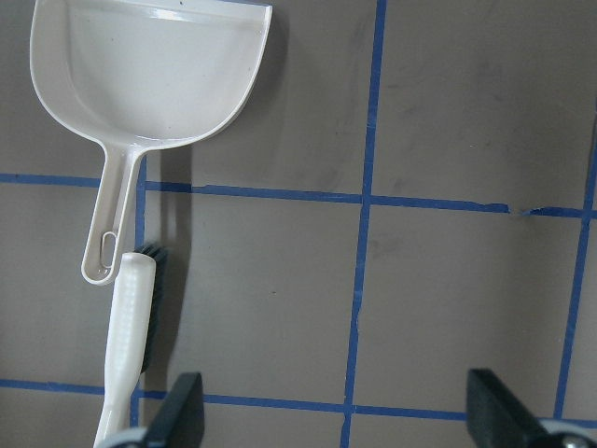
how far sideways is the handle @ (x=100, y=266) from the tool tip
A. left 20.6 cm
B. right 20.6 cm
A
How far forward along the approach axis does the handle @ (x=100, y=266) sit relative to the gripper's fingertips?
A. 51.0 cm
B. 25.7 cm
B
